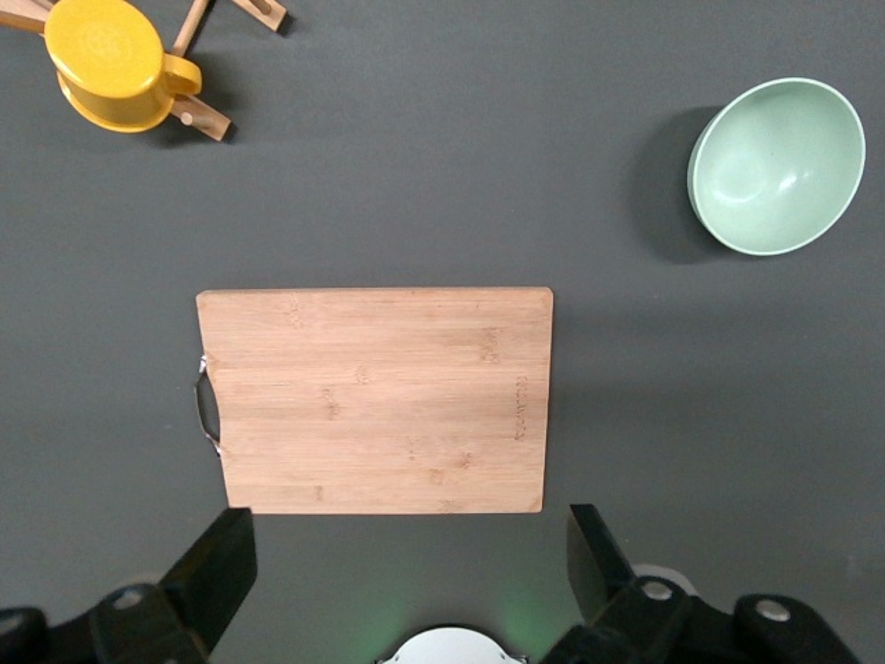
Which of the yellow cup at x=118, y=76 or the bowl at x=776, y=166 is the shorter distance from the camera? The yellow cup.
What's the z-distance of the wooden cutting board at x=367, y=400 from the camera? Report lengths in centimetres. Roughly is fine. 52 centimetres.
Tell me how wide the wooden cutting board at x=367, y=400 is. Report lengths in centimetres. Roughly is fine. 32 centimetres.
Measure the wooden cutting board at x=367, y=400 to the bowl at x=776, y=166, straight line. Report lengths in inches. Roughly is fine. 17 inches.
